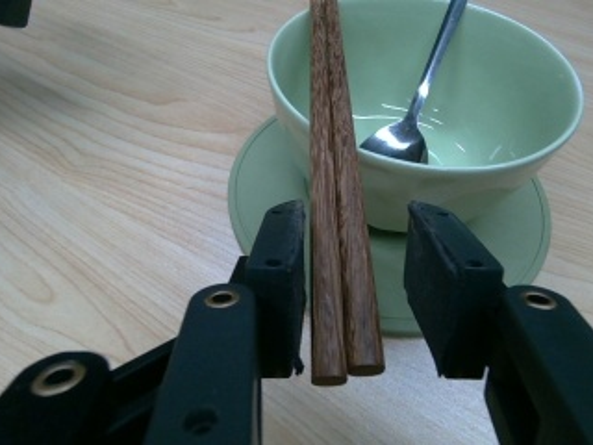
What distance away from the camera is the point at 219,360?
0.06 m

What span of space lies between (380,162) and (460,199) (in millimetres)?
37

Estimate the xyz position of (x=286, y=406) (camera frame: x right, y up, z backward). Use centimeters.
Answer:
(-0.3, -6.5, -14.3)

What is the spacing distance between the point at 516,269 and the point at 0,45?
36.0 centimetres

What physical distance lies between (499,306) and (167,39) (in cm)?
30.4

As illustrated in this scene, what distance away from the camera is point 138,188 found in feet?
0.69

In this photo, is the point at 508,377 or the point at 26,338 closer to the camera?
the point at 508,377

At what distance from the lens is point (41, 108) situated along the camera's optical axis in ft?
0.82

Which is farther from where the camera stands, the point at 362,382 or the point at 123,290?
the point at 123,290

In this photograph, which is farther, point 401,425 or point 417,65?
point 417,65

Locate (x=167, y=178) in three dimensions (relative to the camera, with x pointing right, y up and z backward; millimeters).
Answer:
(-66, 22, -213)

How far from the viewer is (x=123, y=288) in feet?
0.57

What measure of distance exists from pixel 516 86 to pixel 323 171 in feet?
0.42

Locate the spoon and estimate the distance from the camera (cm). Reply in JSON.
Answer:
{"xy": [414, 119], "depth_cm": 18.6}

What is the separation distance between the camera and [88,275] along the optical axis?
17.8 centimetres

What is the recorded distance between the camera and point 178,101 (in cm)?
25.5

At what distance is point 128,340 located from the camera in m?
0.16

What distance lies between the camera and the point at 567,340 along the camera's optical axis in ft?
0.19
